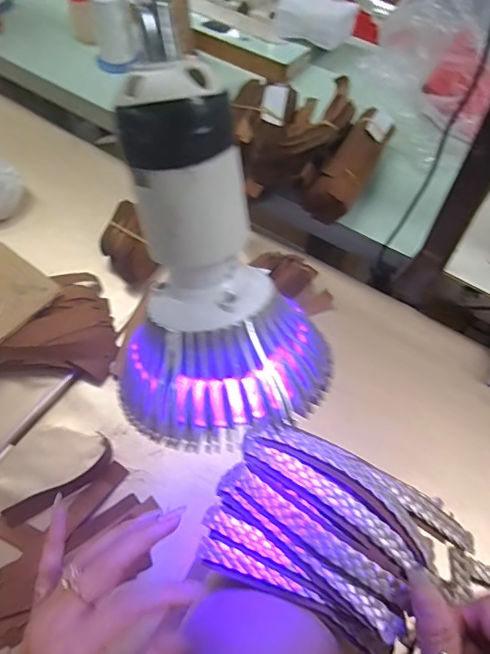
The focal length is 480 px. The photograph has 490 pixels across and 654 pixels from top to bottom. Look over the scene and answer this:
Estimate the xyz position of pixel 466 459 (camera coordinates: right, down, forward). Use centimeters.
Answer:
(20.7, 12.4, 45.2)

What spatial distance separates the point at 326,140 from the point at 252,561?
44.7cm

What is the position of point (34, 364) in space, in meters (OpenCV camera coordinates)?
(-0.211, 0.038, 0.486)

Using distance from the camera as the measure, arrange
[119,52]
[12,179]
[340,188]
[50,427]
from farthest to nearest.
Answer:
[119,52], [12,179], [340,188], [50,427]

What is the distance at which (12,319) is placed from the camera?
0.486m

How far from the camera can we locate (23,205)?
599 millimetres

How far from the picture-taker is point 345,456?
0.310 metres

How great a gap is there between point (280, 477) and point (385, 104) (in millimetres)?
507

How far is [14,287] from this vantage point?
50.4 cm

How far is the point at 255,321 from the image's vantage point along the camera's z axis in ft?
0.584

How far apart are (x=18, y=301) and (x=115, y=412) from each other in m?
0.158

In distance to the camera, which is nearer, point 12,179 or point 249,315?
point 249,315

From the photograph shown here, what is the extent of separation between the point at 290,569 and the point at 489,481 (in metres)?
0.248

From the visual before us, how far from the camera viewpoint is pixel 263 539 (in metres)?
0.296

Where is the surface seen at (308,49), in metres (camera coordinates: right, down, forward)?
(0.093, -0.405, 0.707)

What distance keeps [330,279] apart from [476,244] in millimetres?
166

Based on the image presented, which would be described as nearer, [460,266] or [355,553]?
[355,553]

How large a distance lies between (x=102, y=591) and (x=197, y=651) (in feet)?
0.246

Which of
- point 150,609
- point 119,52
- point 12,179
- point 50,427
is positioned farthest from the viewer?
point 119,52

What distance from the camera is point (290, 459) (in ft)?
0.999

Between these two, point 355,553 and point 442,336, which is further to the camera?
point 442,336

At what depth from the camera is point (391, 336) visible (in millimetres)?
523

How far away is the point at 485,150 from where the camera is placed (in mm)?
371
